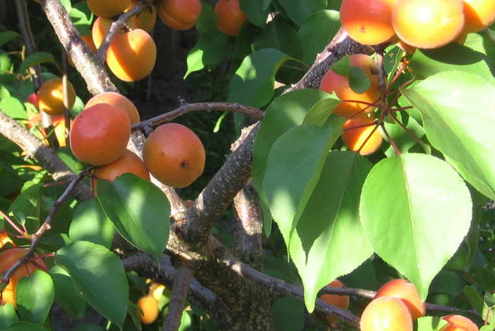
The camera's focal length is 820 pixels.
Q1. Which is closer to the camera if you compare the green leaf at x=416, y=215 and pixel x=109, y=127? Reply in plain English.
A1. Pretty sure it's the green leaf at x=416, y=215.

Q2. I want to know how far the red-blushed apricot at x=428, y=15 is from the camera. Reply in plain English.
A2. Roughly 19.0 in.

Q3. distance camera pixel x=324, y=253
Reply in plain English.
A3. 20.7 in.

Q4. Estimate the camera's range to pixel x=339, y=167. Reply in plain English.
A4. That's 21.0 in.

